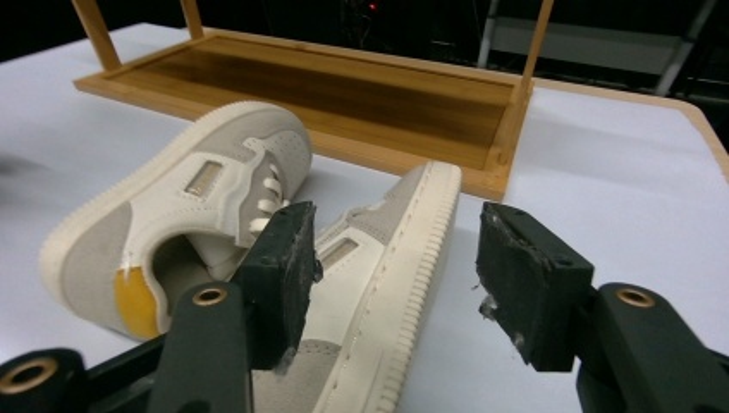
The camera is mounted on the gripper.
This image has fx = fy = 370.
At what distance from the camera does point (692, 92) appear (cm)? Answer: ~183.8 centimeters
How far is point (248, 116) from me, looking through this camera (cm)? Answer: ~21.7 centimeters
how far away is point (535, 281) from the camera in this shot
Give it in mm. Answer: ~75 millimeters
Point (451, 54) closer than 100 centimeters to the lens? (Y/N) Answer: N
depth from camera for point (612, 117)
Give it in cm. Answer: ~37.5 centimeters
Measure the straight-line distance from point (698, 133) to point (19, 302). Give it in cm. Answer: ~54.4 centimeters
